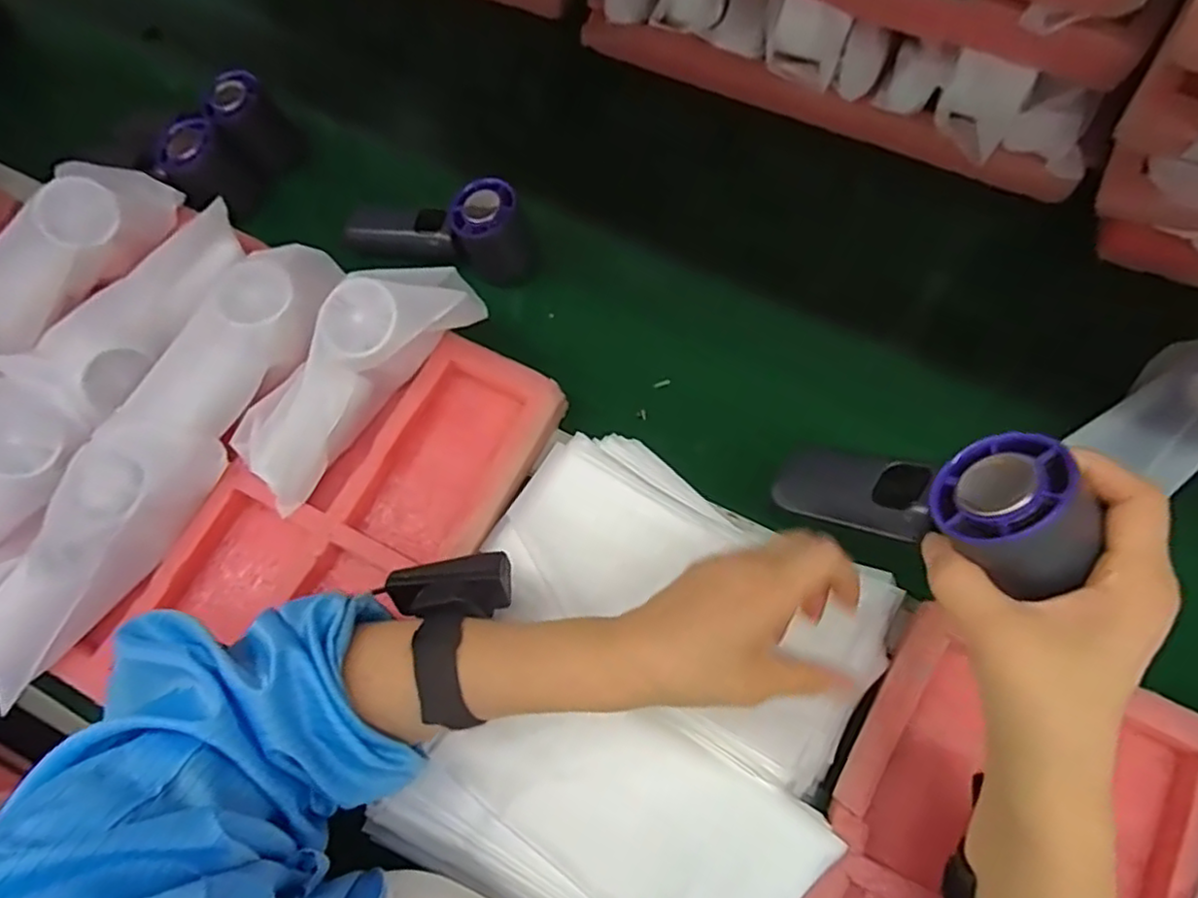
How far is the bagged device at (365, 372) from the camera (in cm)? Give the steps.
Edges: (452, 267), (253, 473)
Physical span ≈ 19.9 cm
Span in pixels = √((452 - 253)² + (473 - 267)²) = 286 px
Focal length ≈ 650 px
Depth = focal length · physical span / span in pixels = 650 · 19.9 / 286 = 45.2 cm
